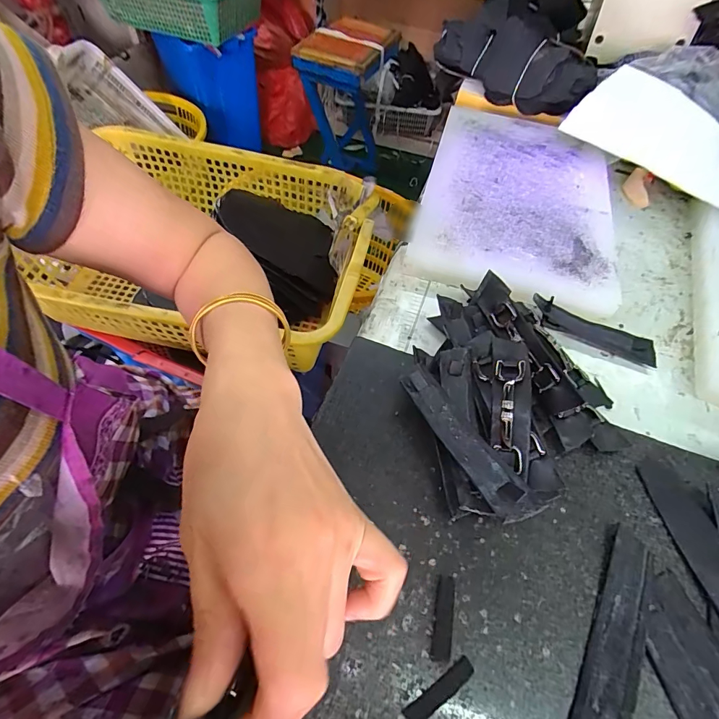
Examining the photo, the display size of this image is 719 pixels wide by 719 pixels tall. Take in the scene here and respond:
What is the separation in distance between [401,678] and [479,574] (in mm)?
67

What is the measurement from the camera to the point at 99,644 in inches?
11.66

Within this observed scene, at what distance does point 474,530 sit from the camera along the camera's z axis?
0.247 meters

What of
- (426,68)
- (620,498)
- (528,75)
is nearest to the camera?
(620,498)

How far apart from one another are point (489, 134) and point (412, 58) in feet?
5.167

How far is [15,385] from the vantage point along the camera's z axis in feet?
0.634

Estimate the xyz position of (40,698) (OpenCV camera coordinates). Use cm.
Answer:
(-21.2, 22.5, 26.8)

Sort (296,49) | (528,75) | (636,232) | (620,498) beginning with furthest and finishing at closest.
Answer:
1. (296,49)
2. (528,75)
3. (636,232)
4. (620,498)

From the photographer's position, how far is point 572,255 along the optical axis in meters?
0.386

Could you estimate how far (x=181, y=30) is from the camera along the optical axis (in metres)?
1.280

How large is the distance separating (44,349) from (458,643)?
0.275 m

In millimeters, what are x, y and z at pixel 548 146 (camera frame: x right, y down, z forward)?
(231, -260, 491)

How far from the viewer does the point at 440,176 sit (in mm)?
461

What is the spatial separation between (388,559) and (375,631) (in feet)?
0.273

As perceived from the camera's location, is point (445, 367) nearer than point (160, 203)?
No

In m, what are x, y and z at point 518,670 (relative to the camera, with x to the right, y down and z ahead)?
(0.083, 0.162, 0.210)

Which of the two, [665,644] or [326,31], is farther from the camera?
[326,31]

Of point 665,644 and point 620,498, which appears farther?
point 620,498

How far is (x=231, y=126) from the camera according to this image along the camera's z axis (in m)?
1.651

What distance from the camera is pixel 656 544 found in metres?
0.248

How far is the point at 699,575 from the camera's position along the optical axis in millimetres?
238

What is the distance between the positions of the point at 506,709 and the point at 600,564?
96 millimetres

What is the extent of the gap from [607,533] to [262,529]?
228 millimetres
